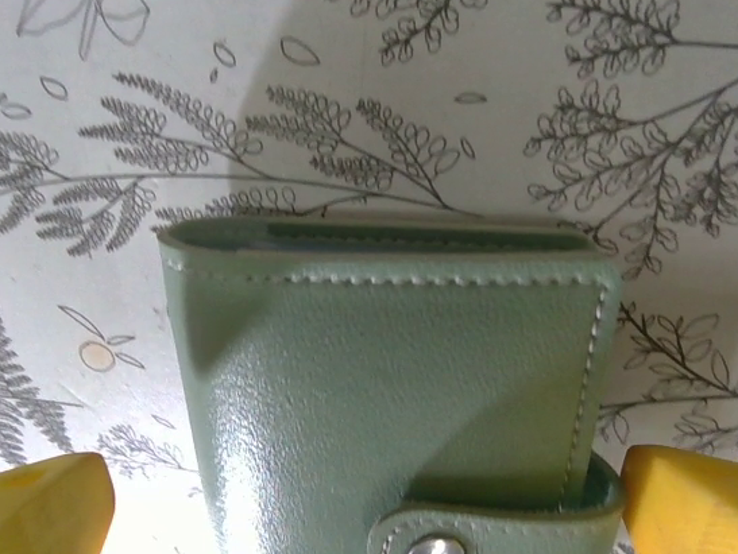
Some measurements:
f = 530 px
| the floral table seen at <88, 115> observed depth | 97 mm |
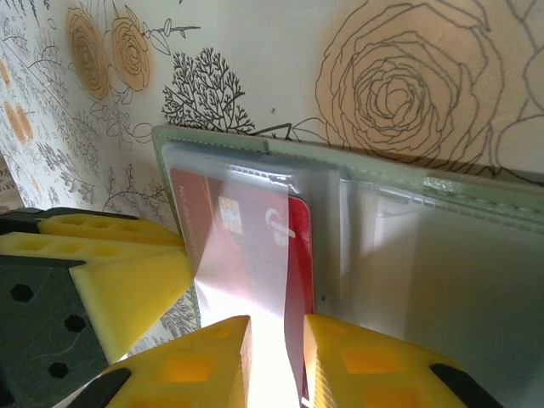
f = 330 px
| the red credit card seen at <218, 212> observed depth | 105 mm |
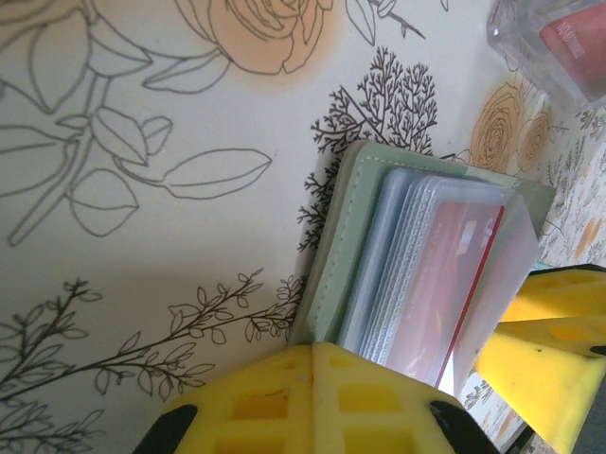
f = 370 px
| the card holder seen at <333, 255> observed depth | 84 mm |
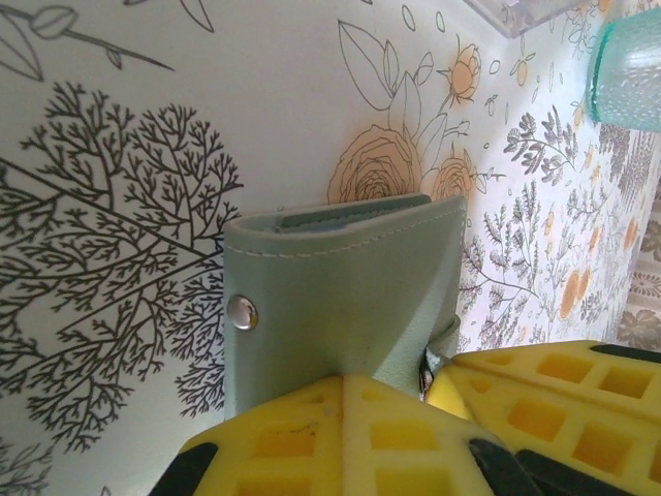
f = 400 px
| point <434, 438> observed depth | 65 mm |
